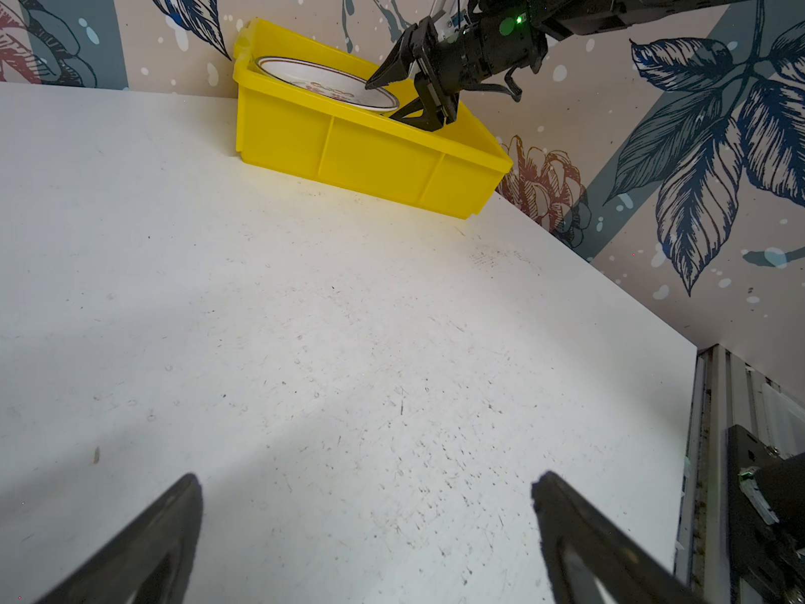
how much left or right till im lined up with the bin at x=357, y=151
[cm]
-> 1.2 centimeters left
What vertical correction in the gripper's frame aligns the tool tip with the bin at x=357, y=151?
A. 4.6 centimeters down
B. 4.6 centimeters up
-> B
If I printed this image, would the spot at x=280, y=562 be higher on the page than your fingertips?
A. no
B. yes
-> A
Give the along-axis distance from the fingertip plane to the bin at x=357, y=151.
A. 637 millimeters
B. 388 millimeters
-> B
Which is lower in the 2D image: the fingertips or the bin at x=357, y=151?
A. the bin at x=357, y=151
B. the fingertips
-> B
